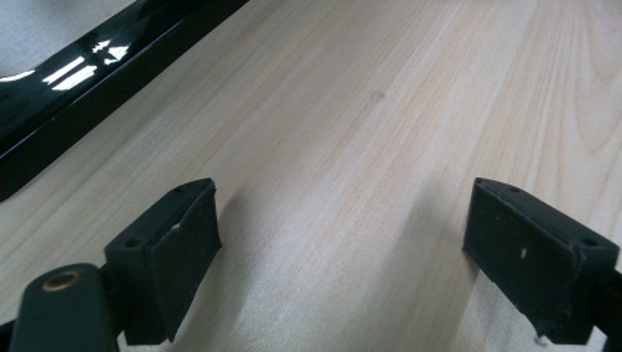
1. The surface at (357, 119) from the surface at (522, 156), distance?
6.4 centimeters.
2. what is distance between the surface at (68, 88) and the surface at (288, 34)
9.2 centimeters.
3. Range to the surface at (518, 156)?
11.9 centimeters.
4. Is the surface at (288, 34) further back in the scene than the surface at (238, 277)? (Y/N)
Y.
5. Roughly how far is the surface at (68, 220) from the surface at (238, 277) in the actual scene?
6.1 centimeters.
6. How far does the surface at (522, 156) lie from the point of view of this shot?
11.9 centimeters.
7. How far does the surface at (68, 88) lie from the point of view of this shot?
11.5 centimeters.
